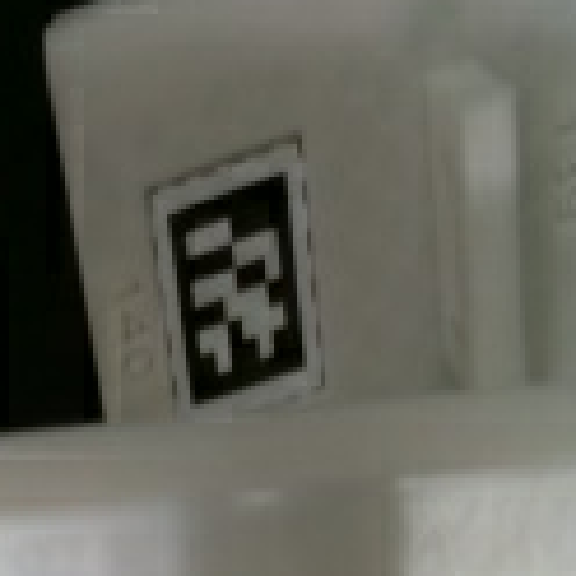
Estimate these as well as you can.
3D distance between the spot at column 541, row 225 and the tagged panel @ column 239, row 285: 5 centimeters
depth reading for the tagged panel @ column 239, row 285: 12 centimeters
the spot at column 490, row 211 z distance from camera: 11 centimeters
